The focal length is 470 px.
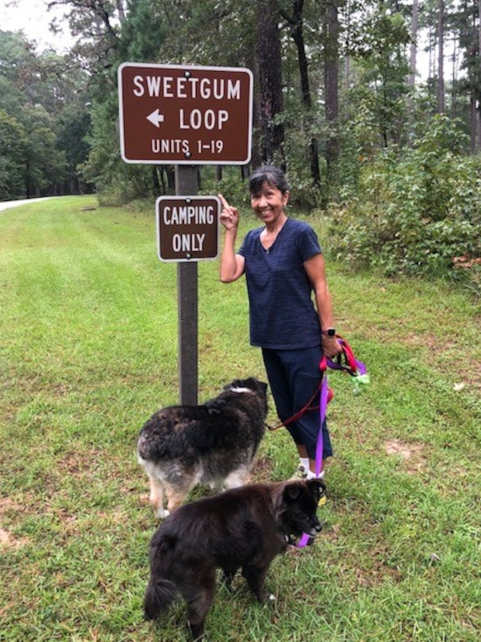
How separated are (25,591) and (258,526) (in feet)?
3.95

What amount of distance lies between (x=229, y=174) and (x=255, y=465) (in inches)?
798

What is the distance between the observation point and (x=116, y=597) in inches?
87.8

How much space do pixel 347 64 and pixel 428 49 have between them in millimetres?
9988

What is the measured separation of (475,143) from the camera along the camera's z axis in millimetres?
30356

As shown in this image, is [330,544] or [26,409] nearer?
[330,544]

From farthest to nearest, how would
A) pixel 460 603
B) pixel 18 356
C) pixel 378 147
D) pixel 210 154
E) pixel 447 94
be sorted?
pixel 447 94
pixel 378 147
pixel 18 356
pixel 210 154
pixel 460 603

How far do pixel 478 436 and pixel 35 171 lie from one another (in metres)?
57.8

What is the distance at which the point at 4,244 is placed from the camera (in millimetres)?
12919

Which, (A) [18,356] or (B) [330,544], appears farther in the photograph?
(A) [18,356]

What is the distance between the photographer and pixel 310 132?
37.7 feet

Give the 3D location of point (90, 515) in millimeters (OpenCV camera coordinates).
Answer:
(-891, 1153, 2772)

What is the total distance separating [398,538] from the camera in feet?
8.51

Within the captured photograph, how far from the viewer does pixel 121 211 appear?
75.3ft

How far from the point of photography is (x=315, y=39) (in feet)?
40.1

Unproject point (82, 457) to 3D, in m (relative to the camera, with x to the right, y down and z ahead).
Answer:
(-1.13, 0.98, 3.35)

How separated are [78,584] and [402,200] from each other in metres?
6.73

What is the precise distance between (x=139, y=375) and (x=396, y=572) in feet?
9.90

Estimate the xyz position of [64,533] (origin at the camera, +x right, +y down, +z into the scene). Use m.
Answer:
(-0.99, 1.19, 2.63)

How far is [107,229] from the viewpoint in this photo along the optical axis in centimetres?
1614

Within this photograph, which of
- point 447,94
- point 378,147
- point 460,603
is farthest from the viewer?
point 447,94

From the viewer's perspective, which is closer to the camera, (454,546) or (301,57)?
(454,546)

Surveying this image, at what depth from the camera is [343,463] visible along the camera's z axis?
129 inches
